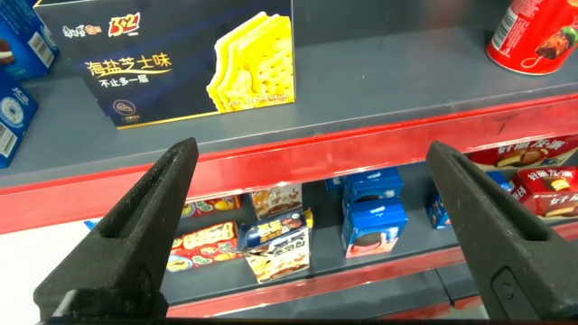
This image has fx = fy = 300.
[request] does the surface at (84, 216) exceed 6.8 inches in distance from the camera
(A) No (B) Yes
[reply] (B)
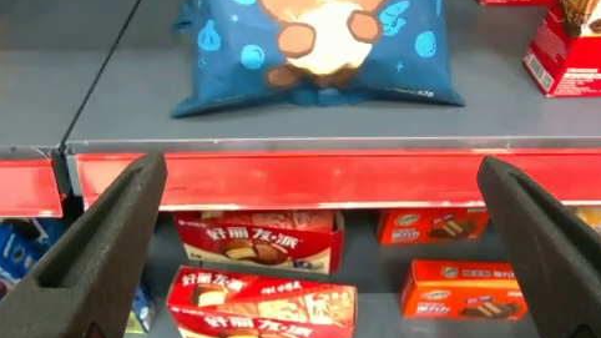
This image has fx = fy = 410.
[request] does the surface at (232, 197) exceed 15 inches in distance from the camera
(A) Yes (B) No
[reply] (B)
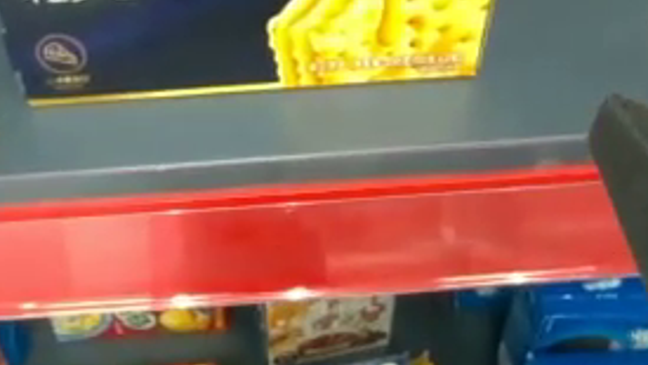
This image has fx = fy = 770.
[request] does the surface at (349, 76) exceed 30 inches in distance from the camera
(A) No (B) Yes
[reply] (A)
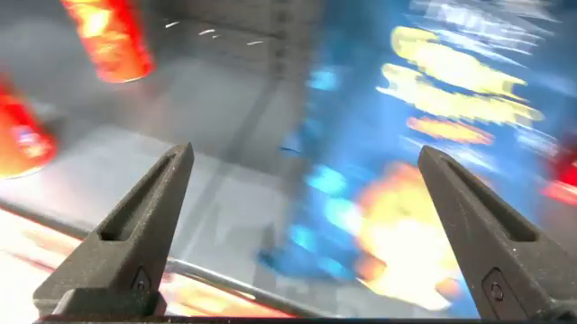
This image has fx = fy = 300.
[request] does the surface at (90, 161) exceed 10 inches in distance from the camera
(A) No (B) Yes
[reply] (B)
